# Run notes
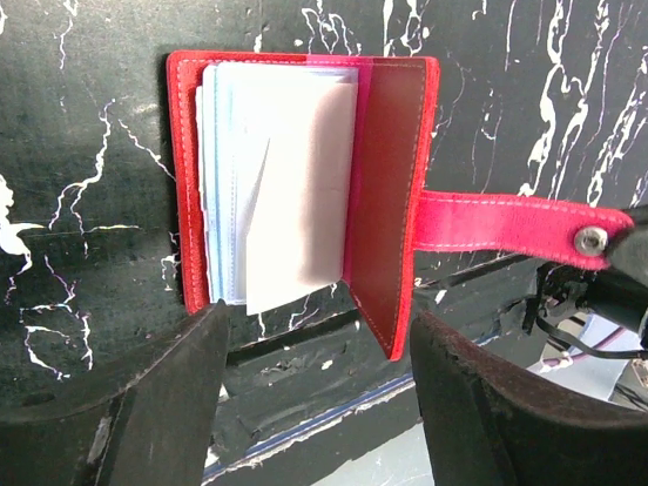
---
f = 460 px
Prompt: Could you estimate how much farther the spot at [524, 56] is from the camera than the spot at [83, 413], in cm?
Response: ~20.8 cm.

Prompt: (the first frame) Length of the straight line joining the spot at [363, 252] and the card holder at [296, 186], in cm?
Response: ~3.9 cm.

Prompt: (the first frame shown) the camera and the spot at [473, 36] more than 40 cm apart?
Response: No.

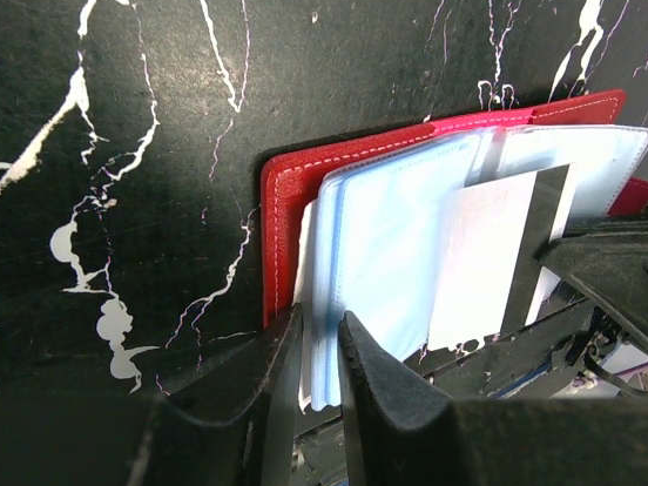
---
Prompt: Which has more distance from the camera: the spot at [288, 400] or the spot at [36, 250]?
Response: The spot at [288, 400].

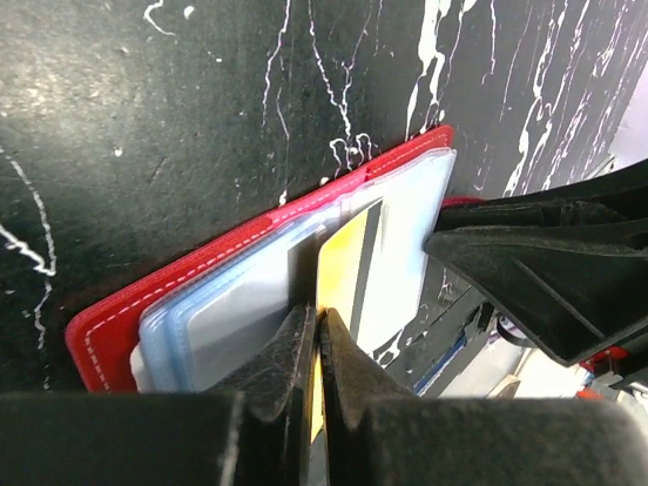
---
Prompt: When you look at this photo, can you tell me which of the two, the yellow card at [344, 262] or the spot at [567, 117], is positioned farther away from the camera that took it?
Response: The spot at [567, 117].

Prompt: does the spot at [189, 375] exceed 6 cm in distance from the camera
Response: Yes.

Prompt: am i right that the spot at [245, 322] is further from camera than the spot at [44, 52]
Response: Yes.

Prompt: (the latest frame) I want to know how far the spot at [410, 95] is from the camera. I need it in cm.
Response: ~16.2 cm.

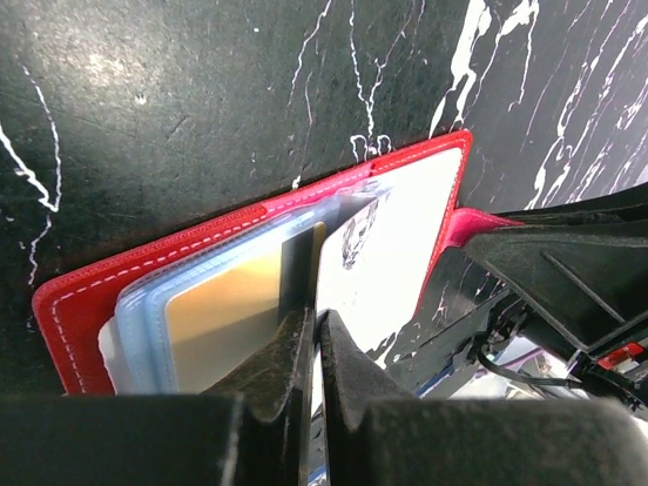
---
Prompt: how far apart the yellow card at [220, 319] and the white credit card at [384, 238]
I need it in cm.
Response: ~6.6 cm.

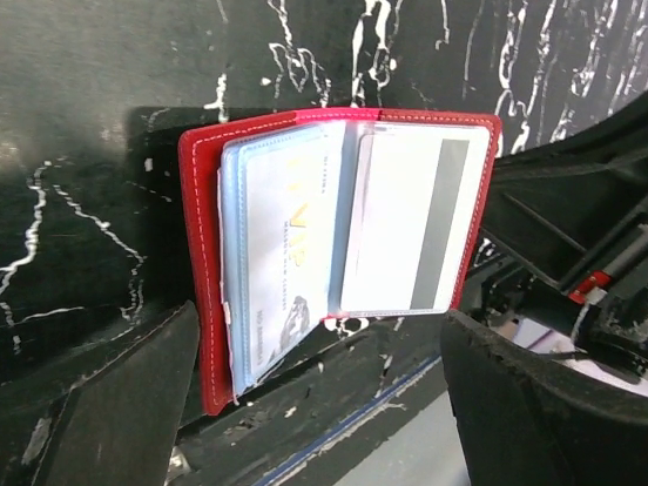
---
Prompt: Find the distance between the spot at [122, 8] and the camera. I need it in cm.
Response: ~12.1 cm.

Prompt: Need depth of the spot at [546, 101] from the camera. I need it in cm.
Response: ~34.8 cm.

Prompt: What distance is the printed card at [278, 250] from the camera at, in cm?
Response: ~16.9 cm.

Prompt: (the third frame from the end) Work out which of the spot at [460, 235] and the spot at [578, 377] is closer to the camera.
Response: The spot at [460, 235].

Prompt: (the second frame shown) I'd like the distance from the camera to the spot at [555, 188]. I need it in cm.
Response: ~16.6 cm.

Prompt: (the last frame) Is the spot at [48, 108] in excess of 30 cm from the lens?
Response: No.

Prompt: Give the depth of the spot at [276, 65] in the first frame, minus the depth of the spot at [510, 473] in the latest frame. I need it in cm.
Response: 8.1 cm.

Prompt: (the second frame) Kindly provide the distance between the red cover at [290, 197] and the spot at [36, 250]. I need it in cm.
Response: ~5.8 cm.

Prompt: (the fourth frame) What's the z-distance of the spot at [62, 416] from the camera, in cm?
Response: ~3.3 cm.

